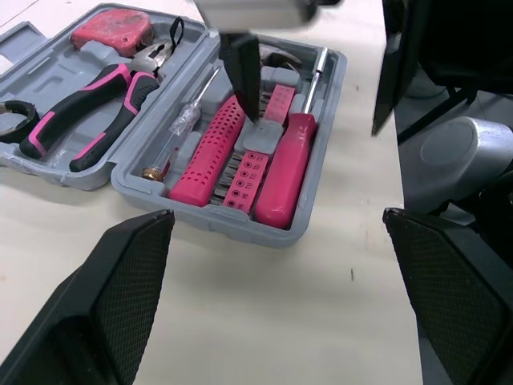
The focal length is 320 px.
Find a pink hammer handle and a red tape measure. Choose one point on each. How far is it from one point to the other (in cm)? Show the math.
Pink hammer handle: pixel (212, 147), depth ≈ 20.1 cm
Red tape measure: pixel (112, 31), depth ≈ 27.3 cm
Gap across the image ≈ 15.0 cm
Depth gap = 27.3 - 20.1 = 7.2 cm
Distance = √(gap across the image² + depth gap²) = √(15.0² + 7.2²) = 16.6 cm
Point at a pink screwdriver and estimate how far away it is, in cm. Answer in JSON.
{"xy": [284, 169], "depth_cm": 19.5}
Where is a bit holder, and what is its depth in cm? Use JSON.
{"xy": [254, 164], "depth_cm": 19.9}
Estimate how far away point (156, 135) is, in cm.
20.7
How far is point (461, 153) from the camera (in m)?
0.317
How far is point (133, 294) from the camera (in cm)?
7.1
